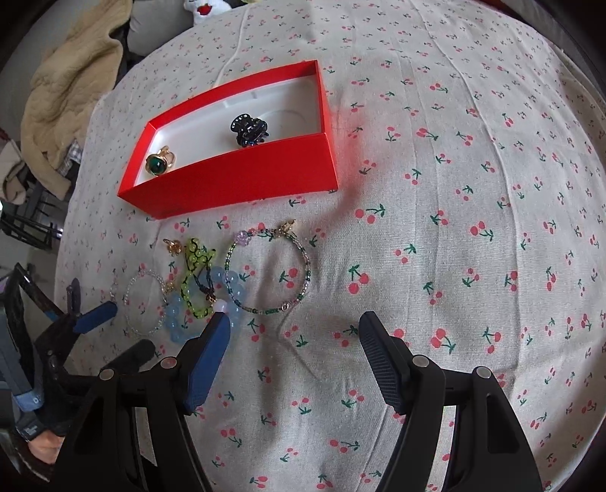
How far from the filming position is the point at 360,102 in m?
0.17

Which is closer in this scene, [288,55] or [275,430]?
[275,430]

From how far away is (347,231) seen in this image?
146 mm

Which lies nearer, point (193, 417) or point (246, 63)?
point (193, 417)

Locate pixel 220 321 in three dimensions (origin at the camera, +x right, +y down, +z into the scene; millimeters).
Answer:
(-36, 31, 103)

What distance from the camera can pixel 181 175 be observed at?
0.14 meters

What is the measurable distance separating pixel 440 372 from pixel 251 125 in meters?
0.17

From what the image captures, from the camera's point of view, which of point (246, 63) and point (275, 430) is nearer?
point (275, 430)

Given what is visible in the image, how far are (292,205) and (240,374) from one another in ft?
0.40

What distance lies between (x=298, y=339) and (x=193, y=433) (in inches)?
4.81

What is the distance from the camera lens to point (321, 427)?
11.3 cm

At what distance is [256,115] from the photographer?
0.16m

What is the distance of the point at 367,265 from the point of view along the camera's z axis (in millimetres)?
139

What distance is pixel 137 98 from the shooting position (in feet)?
1.11

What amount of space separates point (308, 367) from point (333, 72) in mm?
269

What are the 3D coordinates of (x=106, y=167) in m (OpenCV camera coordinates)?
(-0.338, -0.156, 0.288)

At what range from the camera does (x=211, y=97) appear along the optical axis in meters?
0.16
